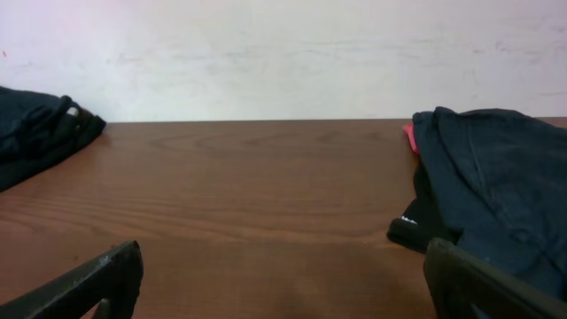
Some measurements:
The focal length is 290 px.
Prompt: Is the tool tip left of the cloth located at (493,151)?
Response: Yep.

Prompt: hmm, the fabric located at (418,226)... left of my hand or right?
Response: Right.

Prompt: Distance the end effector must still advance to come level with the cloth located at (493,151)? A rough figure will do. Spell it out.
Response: Twenty-nine centimetres.

